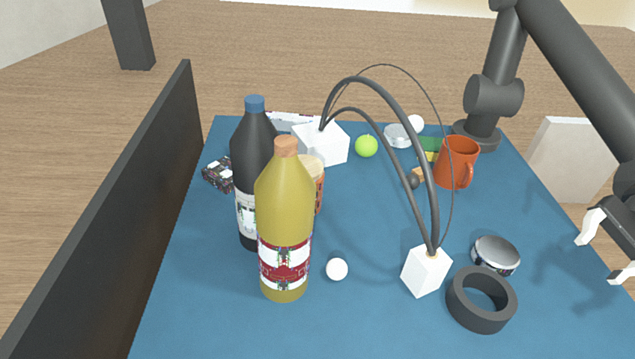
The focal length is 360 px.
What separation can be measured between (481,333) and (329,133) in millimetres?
538

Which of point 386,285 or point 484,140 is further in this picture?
point 484,140

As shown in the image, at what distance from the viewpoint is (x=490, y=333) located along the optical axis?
0.600 meters

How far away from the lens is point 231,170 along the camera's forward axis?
0.834 meters

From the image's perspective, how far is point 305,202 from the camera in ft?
1.569

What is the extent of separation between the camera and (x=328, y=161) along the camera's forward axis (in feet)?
2.974

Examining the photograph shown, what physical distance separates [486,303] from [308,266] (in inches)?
13.23

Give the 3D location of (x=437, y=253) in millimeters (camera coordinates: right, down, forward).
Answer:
(206, 128, 610)

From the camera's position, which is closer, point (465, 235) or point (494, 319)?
point (494, 319)

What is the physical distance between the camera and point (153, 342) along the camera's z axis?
1.817 feet

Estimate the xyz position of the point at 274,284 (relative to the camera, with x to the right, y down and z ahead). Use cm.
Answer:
(-7.1, 17.3, 58.6)

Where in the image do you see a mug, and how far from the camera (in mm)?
(458, 162), 829 mm

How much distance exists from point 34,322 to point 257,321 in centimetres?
29.9

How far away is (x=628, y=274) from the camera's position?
556mm

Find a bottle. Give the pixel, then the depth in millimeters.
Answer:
[284,222], 485 millimeters

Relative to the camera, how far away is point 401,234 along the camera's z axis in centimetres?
75.9

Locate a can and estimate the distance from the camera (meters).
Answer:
(496,254), 0.690 meters

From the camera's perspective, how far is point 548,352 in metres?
0.585

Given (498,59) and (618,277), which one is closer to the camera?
(618,277)

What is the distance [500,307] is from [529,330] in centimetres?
5.8
